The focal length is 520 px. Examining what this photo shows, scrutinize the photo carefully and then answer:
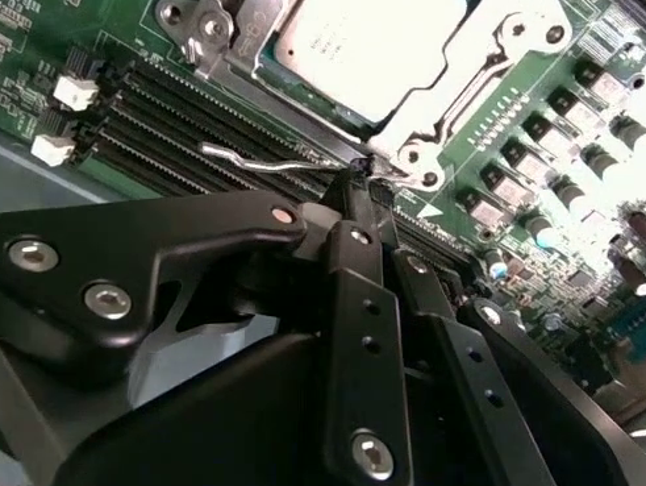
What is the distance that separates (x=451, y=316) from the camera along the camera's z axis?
110 millimetres

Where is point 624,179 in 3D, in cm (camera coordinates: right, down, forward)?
(10.2, -2.1, 17.5)

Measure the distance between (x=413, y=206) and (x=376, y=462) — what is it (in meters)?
0.126

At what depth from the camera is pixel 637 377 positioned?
202 mm

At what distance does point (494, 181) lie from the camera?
170 mm

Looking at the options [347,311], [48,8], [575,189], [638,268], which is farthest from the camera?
[638,268]

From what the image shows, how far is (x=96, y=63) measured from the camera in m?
0.136

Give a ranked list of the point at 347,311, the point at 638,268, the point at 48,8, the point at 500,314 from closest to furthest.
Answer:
the point at 347,311, the point at 500,314, the point at 48,8, the point at 638,268

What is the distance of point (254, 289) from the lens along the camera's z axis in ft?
0.353

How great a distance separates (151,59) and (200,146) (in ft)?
0.097

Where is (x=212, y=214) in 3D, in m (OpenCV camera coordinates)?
(-0.021, -0.006, 0.101)

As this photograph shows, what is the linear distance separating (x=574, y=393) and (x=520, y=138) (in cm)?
9.2

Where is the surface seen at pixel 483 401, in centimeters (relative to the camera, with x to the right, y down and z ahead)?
(2.5, 2.4, 8.1)

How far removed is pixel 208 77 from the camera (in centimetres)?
15.4

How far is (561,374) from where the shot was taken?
0.345 ft

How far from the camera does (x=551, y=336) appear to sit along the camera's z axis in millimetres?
215

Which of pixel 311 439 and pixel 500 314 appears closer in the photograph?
pixel 311 439

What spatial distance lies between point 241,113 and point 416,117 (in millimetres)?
54

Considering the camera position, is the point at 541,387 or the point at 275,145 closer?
the point at 541,387

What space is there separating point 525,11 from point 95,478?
14.7cm

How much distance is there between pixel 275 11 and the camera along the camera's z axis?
0.454 ft

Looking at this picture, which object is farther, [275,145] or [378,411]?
[275,145]

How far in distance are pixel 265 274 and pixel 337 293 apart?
0.021 m
